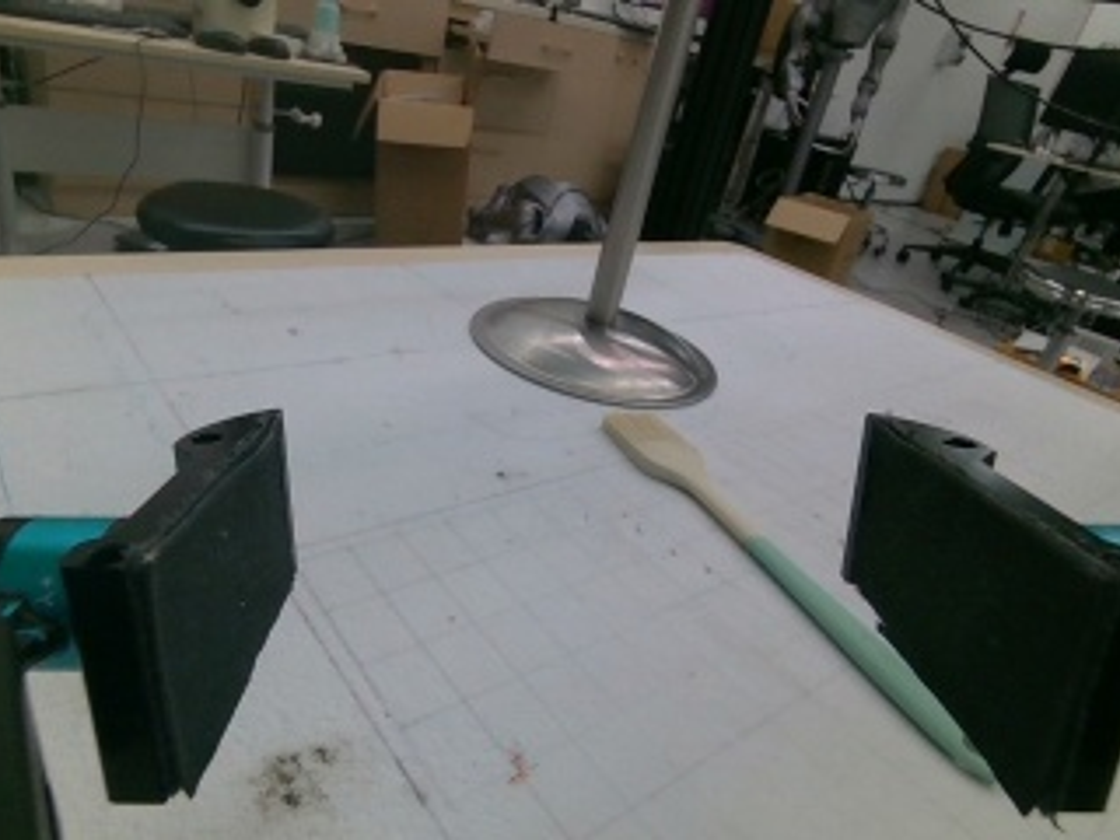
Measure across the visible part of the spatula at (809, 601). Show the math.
Actual span ≈ 20.4 cm
Edge pixels: (621, 413), (990, 782)
Span in the image = √((990 - 621)² + (782 - 413)²) = 522 px
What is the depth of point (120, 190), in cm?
206.8
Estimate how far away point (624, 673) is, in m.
0.23
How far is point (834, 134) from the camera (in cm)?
363.5
